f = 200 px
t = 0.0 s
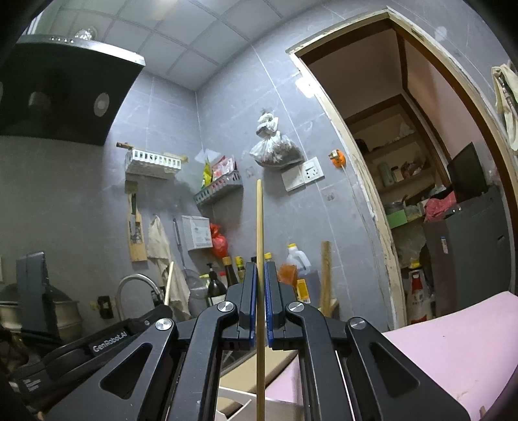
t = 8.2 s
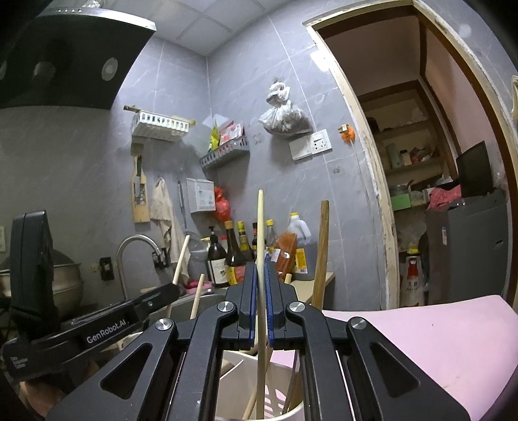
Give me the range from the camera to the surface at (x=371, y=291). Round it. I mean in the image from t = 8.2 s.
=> 25 inches
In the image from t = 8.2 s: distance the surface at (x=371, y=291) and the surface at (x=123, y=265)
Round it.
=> 37 inches
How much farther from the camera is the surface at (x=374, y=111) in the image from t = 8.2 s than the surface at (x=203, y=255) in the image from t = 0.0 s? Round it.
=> 27 inches
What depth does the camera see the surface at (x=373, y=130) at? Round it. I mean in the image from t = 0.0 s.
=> 68 inches
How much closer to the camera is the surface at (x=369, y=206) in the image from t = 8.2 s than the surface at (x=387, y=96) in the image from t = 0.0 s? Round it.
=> 33 inches
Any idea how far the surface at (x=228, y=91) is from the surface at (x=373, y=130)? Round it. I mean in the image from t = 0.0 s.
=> 61 inches
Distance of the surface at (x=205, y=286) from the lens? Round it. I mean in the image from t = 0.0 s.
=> 33 inches
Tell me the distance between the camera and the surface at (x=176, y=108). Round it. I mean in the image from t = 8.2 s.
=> 36 inches
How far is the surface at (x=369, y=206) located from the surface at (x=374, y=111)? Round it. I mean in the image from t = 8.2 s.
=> 66 inches
